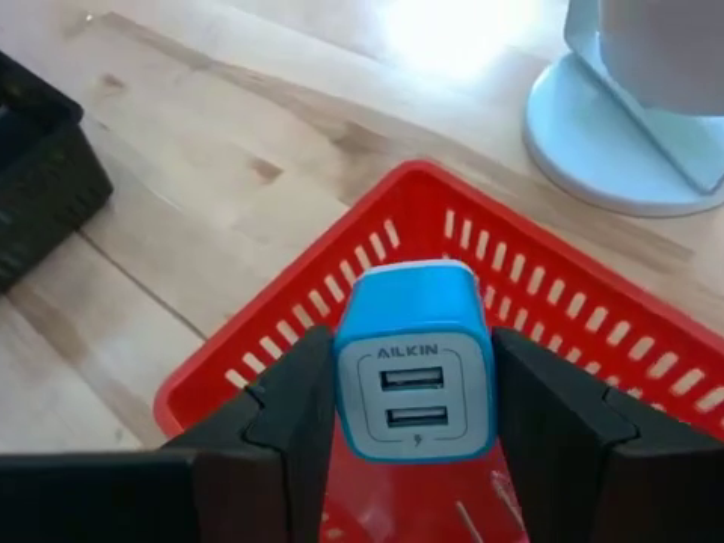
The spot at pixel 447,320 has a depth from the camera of 9.3 centimeters.
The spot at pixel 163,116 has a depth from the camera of 28.7 centimeters.
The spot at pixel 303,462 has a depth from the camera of 7.1 centimeters.
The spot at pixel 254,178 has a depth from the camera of 25.1 centimeters.
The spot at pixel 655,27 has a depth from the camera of 14.4 centimeters.
